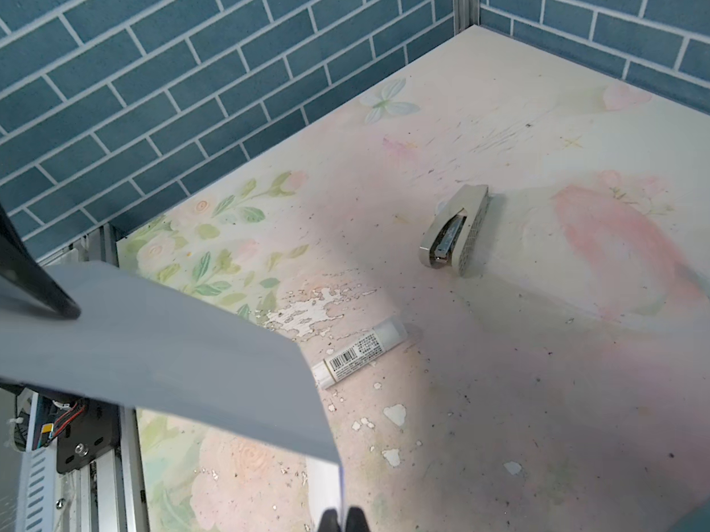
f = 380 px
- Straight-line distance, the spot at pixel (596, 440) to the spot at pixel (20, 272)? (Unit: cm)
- Approximately 35.9cm
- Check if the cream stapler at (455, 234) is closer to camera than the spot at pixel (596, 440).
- No
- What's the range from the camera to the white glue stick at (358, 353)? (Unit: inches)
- Approximately 14.2in
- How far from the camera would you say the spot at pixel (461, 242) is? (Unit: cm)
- Approximately 40.1cm
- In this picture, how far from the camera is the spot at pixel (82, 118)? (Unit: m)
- Approximately 0.569m
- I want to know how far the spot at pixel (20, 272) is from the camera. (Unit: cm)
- Approximately 11.1cm
